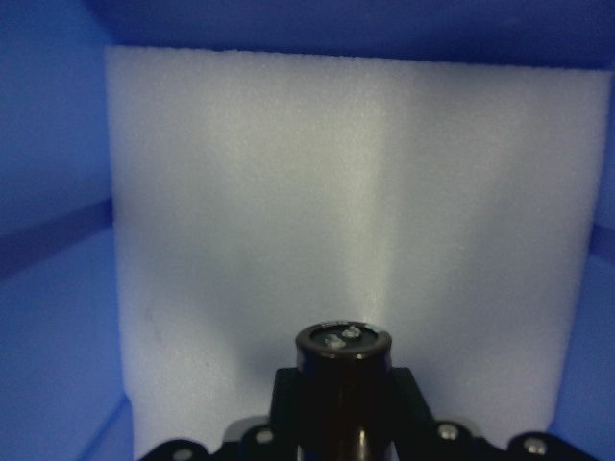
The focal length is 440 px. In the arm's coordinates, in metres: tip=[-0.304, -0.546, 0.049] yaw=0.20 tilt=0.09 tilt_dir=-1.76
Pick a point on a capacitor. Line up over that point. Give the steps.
Capacitor: at (343, 365)
Going straight down, the gripper lands at: (341, 358)
Gap right in the image ≈ -0.001 m
Gap up in the image ≈ 0.027 m
Image right, in the arm's axes = (cos(yaw), sin(yaw)) = (cos(0.20), sin(0.20)) = (0.980, 0.199)
Image up, in the arm's axes = (-sin(yaw), cos(yaw)) = (-0.199, 0.980)
Move = gap right × image right + gap up × image up = -0.001 × (0.980, 0.199) + 0.027 × (-0.199, 0.980) = (-0.006, 0.026) m
Target = tip + move = (-0.304, -0.546) + (-0.006, 0.026) = (-0.310, -0.520) m
Distance to move = √((-0.006)² + 0.026²) = 0.027 m
Lined up before the move (within 0.02 m)? 0.027 ≥ 0.02, so no
